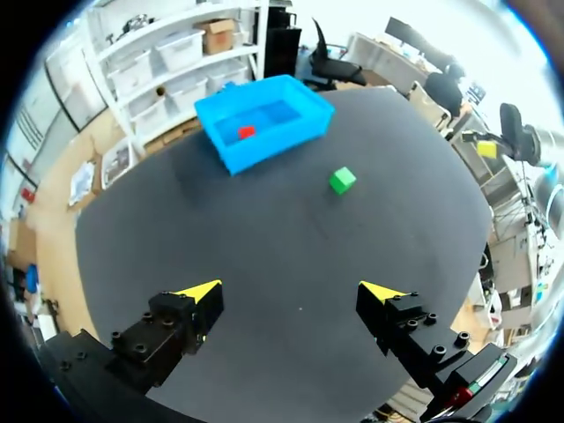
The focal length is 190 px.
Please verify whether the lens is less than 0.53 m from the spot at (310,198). Yes
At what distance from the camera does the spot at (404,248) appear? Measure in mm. 299 mm
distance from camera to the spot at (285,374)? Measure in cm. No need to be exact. 20 cm
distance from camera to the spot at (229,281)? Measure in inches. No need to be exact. 10 in
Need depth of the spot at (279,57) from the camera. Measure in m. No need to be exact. 1.21 m
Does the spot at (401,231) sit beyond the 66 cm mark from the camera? No
